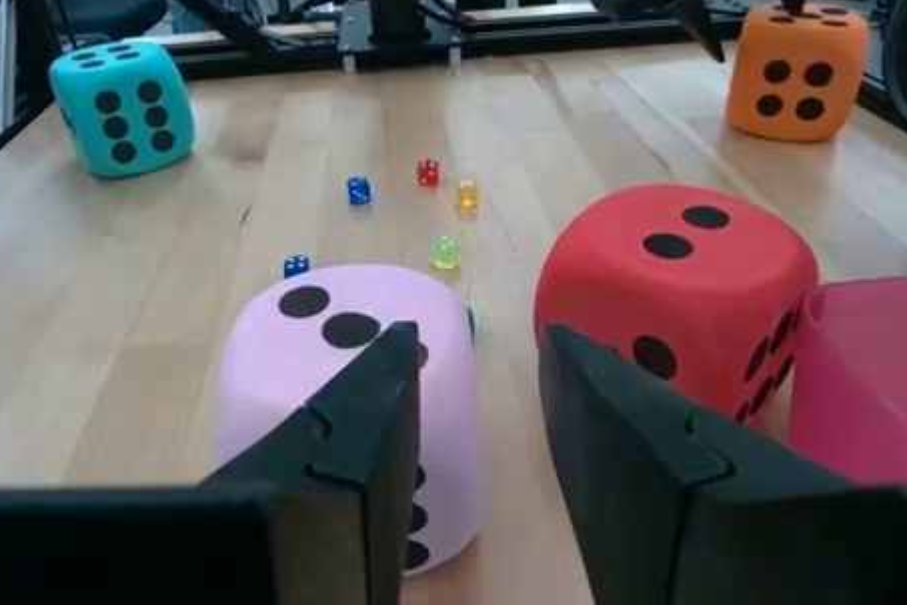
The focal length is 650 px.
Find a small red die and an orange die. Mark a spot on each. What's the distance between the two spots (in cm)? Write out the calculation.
Small red die: pixel (425, 171), depth ≈ 44.5 cm
Orange die: pixel (799, 53), depth ≈ 44.9 cm
Gap across the image ≈ 27.3 cm
Depth gap = 44.9 - 44.5 = 0.4 cm
Straight-line distance = √(gap across the image² + depth gap²) = √(27.3² + 0.4²) = 27.3 cm
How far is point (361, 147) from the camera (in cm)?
51.0
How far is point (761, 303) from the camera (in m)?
0.21
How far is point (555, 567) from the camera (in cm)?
21.7
